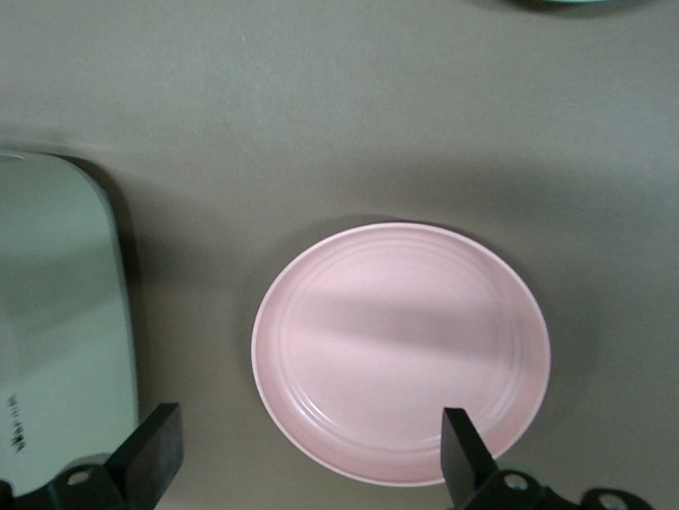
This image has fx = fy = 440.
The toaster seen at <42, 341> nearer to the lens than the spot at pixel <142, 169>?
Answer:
Yep
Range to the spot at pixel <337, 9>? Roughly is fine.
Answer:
Approximately 262 mm
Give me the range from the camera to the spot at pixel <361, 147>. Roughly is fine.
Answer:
Approximately 282 mm
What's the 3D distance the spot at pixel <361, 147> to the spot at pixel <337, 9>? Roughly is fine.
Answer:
Approximately 80 mm
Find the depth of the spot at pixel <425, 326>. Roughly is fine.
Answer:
Approximately 307 mm
